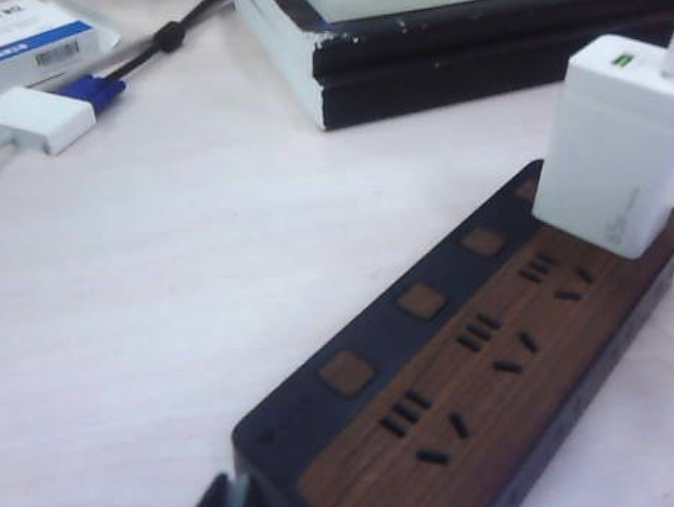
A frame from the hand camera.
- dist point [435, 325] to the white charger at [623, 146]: 4 inches
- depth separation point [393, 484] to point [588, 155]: 2 inches
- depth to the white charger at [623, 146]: 9 inches
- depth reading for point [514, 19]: 15 inches
